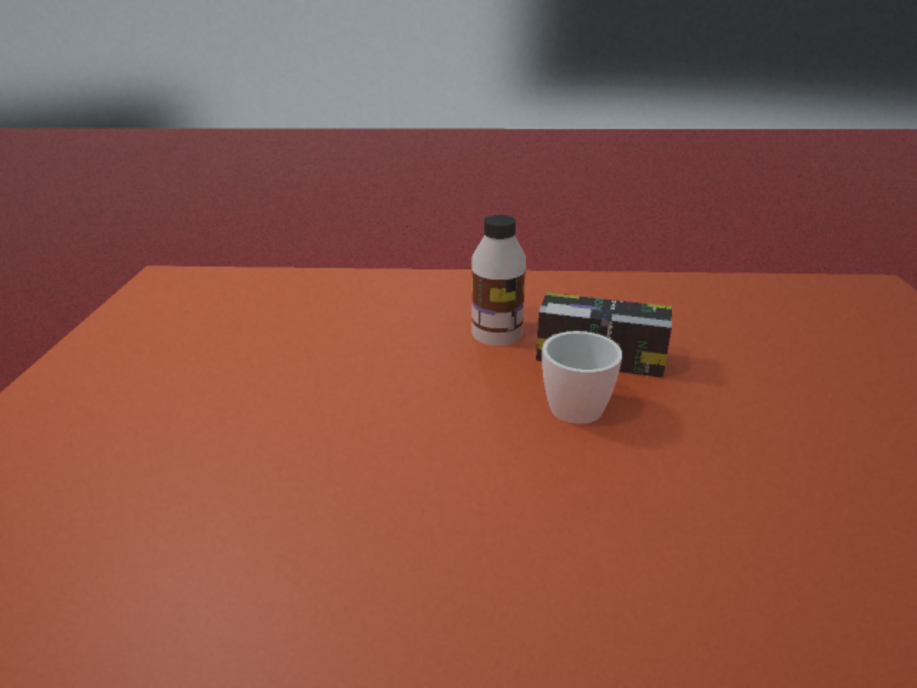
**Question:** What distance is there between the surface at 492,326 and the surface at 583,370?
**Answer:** Around 155 millimeters

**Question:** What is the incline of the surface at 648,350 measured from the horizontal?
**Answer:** Around 90°

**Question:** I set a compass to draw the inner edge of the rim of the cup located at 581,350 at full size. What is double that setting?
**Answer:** Around 57 millimeters

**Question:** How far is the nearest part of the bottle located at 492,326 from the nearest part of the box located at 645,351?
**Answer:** Around 22 millimeters

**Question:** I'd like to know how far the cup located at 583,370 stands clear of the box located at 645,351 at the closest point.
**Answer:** Around 34 millimeters

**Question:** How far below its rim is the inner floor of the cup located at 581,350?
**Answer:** Around 55 millimeters

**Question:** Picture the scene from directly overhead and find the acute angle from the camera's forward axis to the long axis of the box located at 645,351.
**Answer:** Around 74°

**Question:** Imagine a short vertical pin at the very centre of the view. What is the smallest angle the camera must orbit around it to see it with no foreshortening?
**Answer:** Around 31°

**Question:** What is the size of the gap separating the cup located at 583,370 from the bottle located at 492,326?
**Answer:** Around 87 millimeters

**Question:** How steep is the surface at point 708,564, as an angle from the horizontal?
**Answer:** Around 0°

